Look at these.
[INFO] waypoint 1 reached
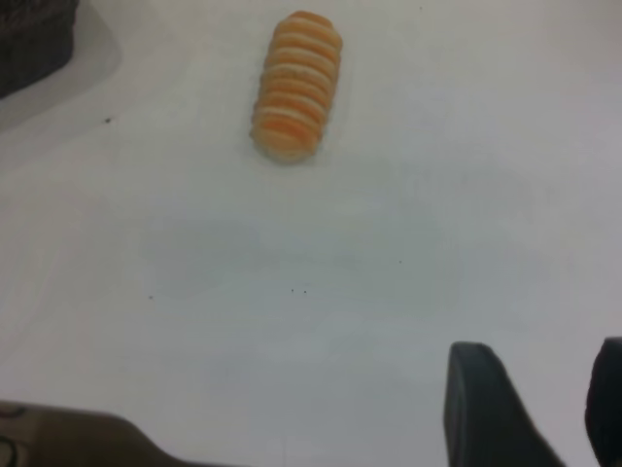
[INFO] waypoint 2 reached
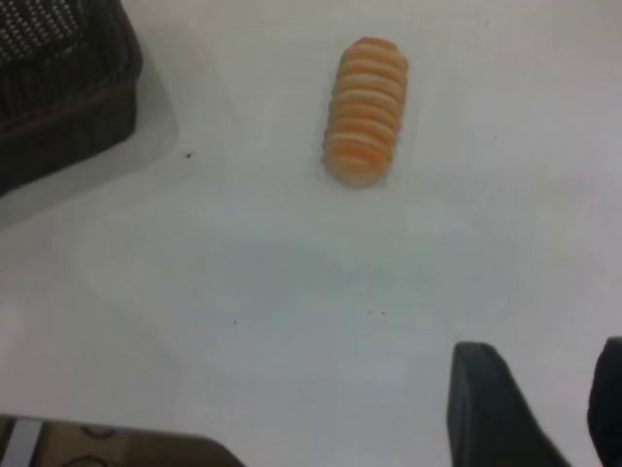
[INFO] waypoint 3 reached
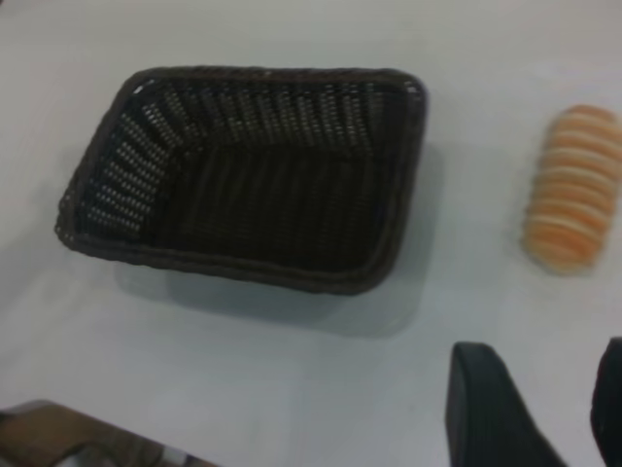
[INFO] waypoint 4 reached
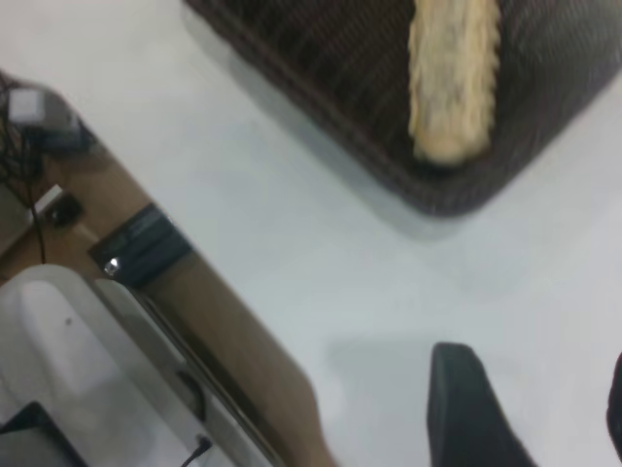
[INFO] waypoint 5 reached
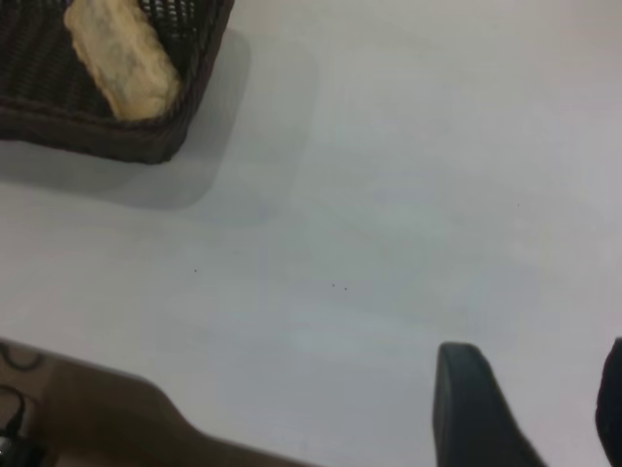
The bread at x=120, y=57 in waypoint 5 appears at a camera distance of 461 millimeters.
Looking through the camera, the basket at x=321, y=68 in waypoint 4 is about 471 millimeters away.
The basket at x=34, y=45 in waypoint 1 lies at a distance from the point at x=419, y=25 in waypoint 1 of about 340 millimeters.
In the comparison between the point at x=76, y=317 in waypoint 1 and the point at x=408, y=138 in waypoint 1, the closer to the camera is the point at x=76, y=317 in waypoint 1.
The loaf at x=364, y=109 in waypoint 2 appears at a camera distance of 496 millimeters.
